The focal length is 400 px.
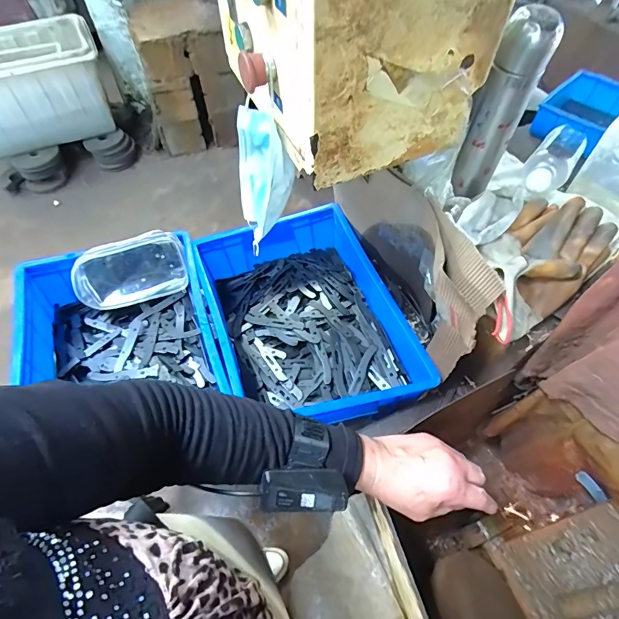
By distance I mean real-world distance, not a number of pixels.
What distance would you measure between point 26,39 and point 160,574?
7.273ft

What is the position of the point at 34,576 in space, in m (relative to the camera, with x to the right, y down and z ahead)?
(-0.118, 0.115, 0.173)

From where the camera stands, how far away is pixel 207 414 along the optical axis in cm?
33.6

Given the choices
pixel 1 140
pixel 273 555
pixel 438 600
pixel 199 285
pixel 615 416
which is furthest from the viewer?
pixel 1 140

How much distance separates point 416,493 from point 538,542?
22.0 centimetres

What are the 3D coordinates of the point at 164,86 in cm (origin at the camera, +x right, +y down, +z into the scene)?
(-64.7, -99.7, 179.7)

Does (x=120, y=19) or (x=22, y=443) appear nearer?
(x=22, y=443)

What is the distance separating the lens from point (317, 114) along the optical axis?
371mm

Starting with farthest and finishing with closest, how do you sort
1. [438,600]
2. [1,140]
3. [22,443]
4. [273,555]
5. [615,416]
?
[1,140], [273,555], [438,600], [615,416], [22,443]

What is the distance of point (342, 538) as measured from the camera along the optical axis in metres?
0.541

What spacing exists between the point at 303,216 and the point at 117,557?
664mm

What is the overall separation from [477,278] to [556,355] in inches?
5.70

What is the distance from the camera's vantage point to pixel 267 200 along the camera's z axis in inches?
19.84

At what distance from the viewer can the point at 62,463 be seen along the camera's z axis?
22.8 cm

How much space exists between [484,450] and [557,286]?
0.984 feet

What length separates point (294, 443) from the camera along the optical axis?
1.205 ft

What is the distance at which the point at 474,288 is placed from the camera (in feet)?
1.603

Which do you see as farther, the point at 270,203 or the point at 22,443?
the point at 270,203

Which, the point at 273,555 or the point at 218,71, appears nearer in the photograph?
the point at 273,555

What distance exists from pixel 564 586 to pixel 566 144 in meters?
0.674

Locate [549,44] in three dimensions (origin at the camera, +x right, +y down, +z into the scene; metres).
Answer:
(0.264, -0.292, 0.443)

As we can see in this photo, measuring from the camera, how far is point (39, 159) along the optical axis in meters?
1.714

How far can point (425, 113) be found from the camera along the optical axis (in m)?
0.421
